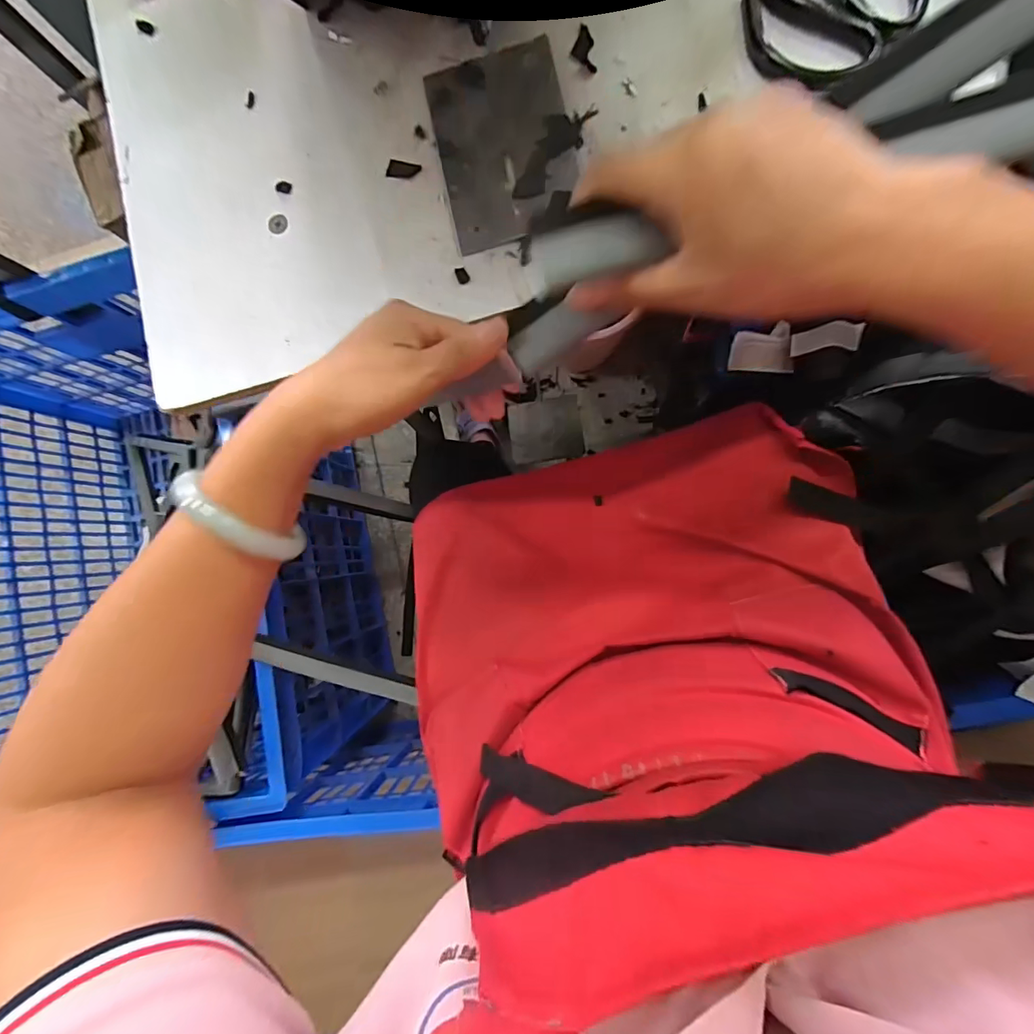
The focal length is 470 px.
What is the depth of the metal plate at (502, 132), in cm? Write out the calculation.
Opposite edges: (463, 61), (519, 239)
Real size ≈ 13.2 cm
Size in pixels = √((519 − 463)² + (239 − 61)²) = 187 px
Depth = focal length × real size / size in pixels = 470 × 13.2 / 187 = 33.2 cm
